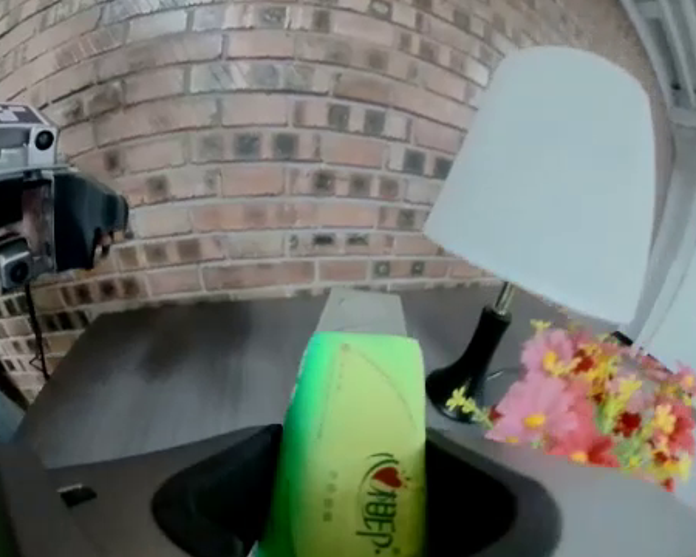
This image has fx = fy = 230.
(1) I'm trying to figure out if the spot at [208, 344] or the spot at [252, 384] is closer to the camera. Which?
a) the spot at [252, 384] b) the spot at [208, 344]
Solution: a
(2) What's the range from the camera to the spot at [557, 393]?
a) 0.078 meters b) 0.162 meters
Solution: a
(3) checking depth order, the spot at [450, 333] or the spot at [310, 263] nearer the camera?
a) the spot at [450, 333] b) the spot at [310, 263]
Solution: a
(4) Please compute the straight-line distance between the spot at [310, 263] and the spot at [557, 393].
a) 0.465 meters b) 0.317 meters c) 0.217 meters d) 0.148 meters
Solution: a
